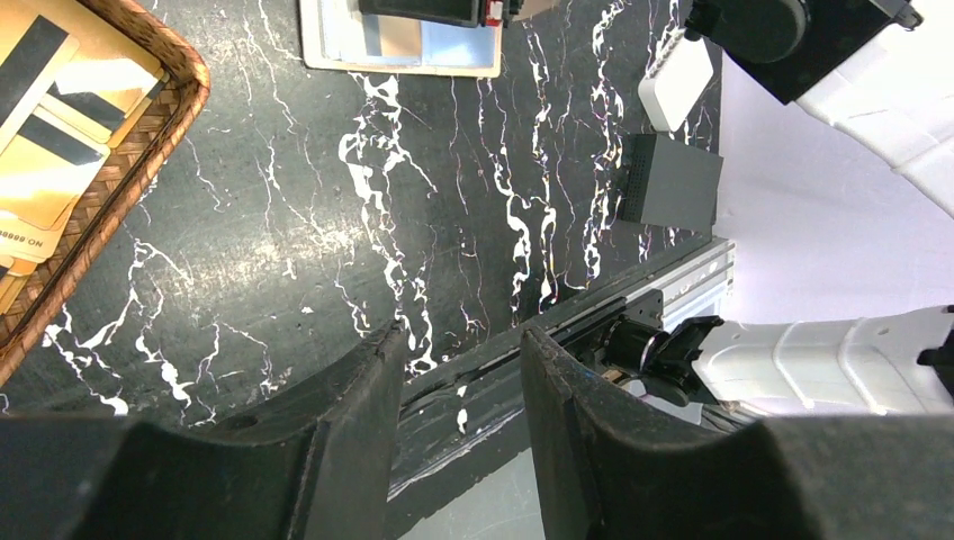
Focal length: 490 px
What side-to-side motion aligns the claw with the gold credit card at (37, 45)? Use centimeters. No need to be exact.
That's 21 centimeters to the left.
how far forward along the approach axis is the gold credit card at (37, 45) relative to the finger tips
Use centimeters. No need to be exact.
About 16 centimeters, forward only.
